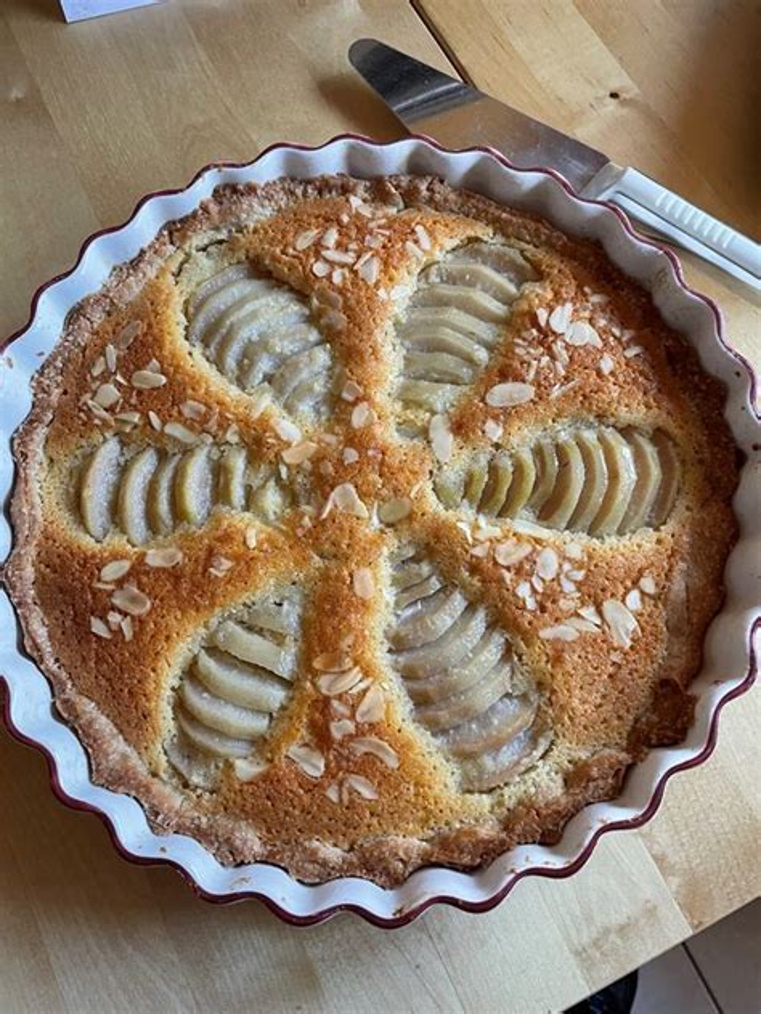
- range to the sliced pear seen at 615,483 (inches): 26
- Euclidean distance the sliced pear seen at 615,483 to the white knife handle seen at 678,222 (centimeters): 14
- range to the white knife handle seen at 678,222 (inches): 29
